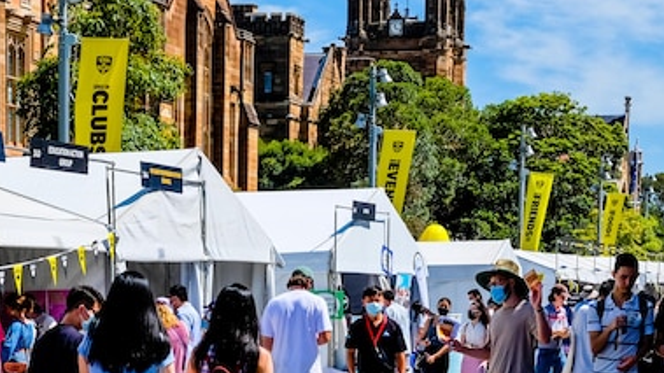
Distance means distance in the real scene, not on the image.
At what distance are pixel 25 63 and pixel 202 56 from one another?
15287 mm

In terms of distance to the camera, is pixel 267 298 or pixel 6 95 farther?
pixel 6 95

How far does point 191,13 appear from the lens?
2681 inches

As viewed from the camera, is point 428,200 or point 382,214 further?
point 428,200

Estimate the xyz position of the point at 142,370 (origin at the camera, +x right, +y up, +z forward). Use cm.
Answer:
(-92, -90, 823)

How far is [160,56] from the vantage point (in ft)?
124

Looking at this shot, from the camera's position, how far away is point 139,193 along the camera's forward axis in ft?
70.0

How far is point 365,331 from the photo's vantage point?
15953 millimetres

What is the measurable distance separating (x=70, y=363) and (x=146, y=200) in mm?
10951

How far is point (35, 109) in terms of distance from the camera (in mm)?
39977

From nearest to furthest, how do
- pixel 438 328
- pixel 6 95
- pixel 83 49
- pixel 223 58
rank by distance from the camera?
pixel 438 328 < pixel 83 49 < pixel 6 95 < pixel 223 58

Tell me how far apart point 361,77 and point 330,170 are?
4.45 metres

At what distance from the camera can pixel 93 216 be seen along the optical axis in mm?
21248

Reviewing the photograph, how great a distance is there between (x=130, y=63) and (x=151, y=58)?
164cm

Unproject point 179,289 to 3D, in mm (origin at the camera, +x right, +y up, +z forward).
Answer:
(-1603, -1088, 17755)

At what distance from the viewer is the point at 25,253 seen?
20.6m

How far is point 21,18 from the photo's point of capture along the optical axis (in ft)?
173

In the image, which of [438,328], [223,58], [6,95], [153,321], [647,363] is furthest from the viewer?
[223,58]

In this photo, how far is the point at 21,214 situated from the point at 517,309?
8696 millimetres

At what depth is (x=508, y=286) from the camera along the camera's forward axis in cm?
1233

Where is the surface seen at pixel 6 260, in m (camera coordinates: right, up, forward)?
(-4.00, -0.90, 20.75)

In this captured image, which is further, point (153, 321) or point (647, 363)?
point (647, 363)

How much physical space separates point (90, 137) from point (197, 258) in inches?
251
